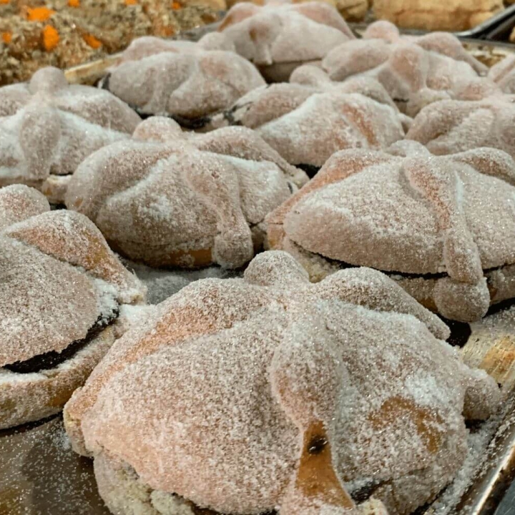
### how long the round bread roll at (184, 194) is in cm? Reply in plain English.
Roughly 11.5cm at its longest.

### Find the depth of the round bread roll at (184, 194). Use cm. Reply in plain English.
Depth: 43.4cm.

